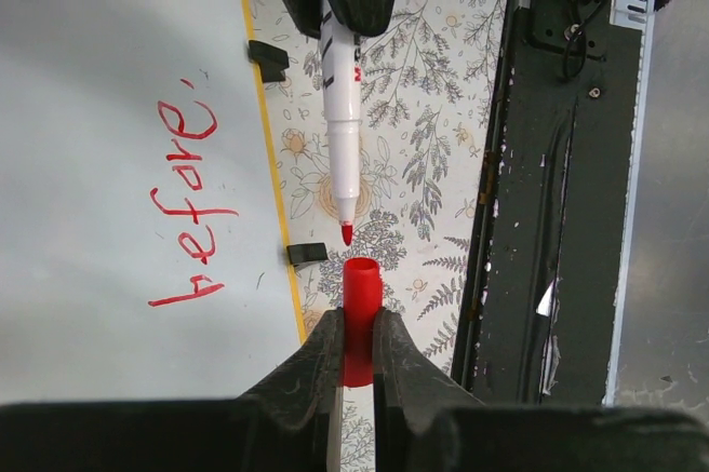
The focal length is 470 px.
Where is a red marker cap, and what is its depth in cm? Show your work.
Location: (361, 269)
Endpoints: (362, 257), (362, 386)
Apparent span = 386 - 257 = 129 px
Real span ≈ 3.7 cm
Depth = focal length * real span / apparent span = 470 * 3.7 / 129 = 13.5 cm
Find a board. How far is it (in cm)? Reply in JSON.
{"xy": [104, 285], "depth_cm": 21.5}
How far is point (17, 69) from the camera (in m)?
0.197
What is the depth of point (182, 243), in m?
0.255
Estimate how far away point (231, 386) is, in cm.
26.8
